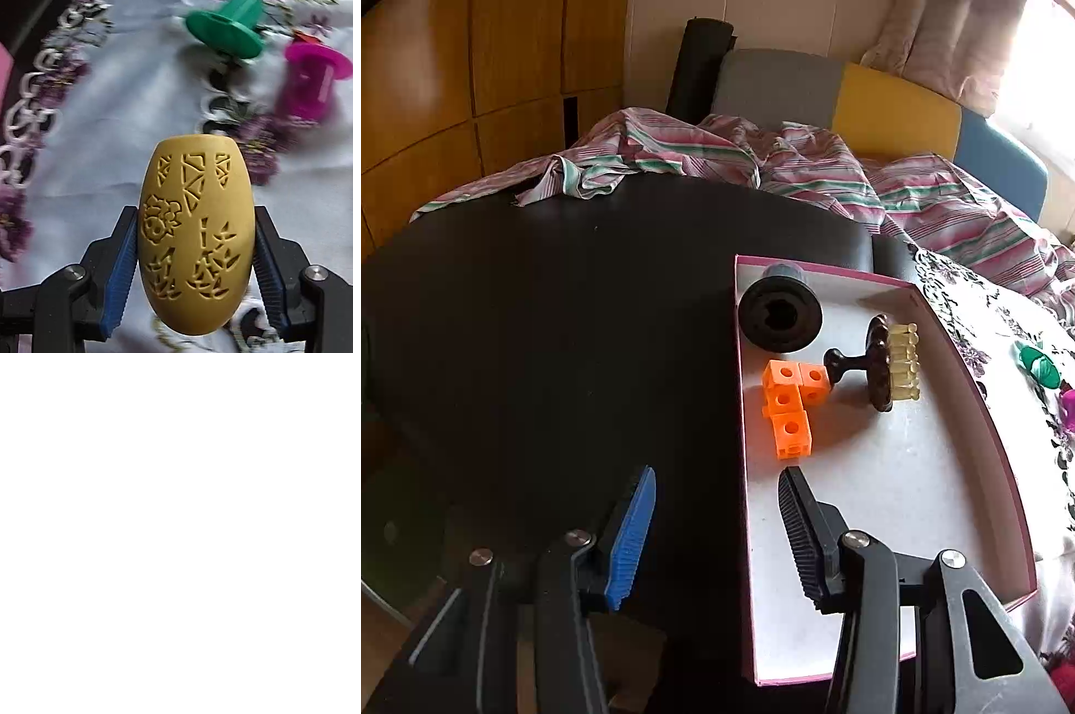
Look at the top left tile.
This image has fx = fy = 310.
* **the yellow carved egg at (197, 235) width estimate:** 4.1 cm
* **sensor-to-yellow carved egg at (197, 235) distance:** 9.6 cm
